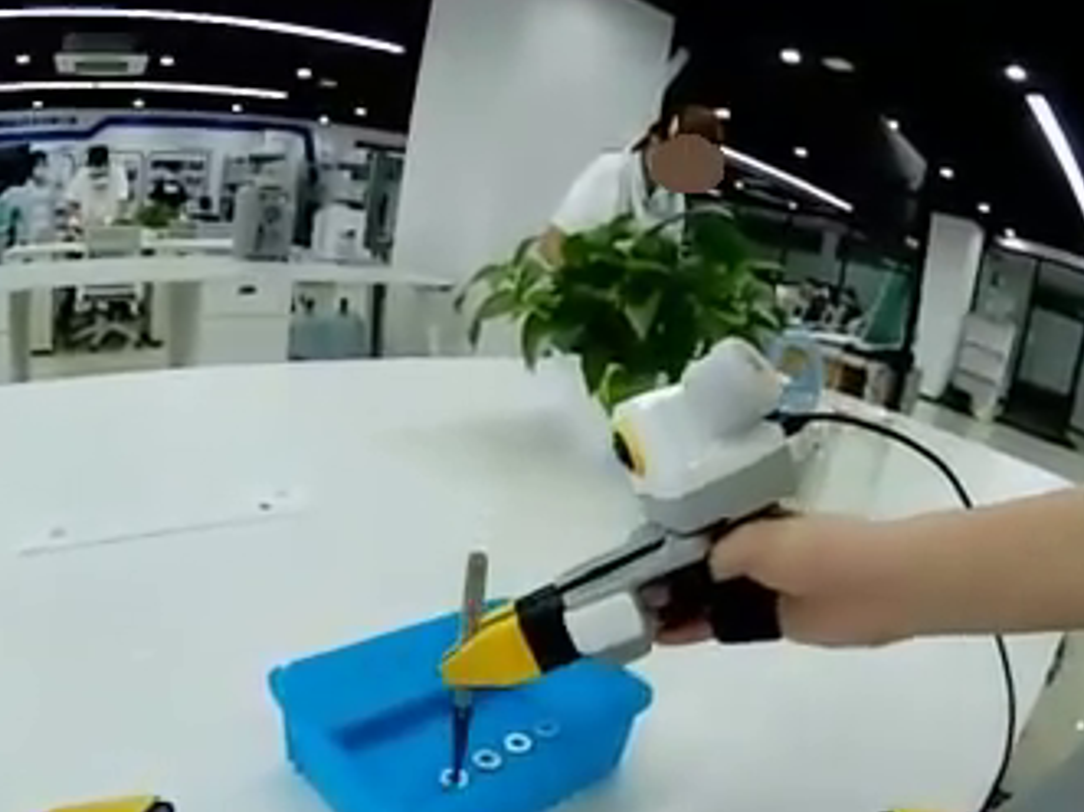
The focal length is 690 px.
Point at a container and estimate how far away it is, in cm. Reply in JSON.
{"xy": [368, 708], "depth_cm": 35.6}
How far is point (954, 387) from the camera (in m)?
4.845
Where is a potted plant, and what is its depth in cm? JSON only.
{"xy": [636, 299], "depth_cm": 73.0}
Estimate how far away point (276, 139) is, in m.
5.045
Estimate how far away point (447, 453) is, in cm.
81.4
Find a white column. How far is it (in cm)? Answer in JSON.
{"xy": [542, 57], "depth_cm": 272.0}
